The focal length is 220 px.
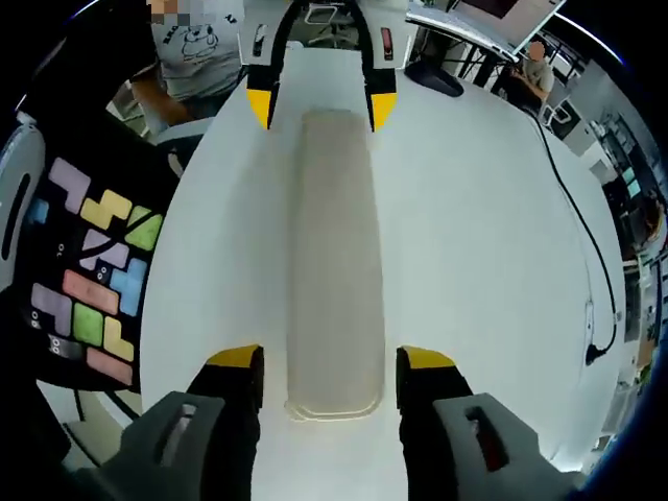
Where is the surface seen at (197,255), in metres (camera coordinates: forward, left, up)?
(0.147, 0.102, -0.004)

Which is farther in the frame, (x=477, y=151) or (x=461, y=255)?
(x=477, y=151)

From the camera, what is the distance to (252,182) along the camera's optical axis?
168 mm

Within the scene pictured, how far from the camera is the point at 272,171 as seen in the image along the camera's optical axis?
17.2 cm

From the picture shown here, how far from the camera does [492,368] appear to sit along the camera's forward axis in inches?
5.03

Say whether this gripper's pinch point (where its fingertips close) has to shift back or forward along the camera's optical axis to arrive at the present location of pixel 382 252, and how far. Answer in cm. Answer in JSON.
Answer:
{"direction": "forward", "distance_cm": 2.7}

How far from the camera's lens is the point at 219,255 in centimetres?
14.8

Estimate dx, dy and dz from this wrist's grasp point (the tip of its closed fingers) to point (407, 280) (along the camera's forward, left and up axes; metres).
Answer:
(0.022, -0.043, 0.034)

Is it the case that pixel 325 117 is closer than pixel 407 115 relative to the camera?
Yes

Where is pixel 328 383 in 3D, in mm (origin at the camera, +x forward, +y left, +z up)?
(107, 2, -74)

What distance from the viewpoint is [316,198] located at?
0.149 m

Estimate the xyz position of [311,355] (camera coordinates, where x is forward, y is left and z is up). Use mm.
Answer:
(114, 11, -59)

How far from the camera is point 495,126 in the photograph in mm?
231

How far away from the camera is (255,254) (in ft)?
0.490

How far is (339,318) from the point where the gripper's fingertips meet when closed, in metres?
0.018

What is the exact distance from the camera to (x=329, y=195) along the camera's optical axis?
150mm

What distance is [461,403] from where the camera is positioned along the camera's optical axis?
2.03 inches

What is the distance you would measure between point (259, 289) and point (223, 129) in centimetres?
17.5

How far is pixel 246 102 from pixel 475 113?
325mm

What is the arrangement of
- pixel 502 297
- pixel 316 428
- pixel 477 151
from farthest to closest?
pixel 477 151, pixel 502 297, pixel 316 428

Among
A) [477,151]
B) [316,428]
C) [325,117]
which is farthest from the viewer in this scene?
[477,151]

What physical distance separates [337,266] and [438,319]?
85 millimetres

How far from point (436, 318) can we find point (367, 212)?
92mm

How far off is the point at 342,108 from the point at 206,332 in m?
0.248

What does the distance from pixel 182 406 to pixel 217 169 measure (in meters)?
0.186

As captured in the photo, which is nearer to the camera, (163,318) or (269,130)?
(163,318)

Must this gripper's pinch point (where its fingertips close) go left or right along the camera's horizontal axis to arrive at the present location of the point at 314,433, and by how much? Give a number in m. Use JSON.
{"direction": "left", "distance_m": 0.023}
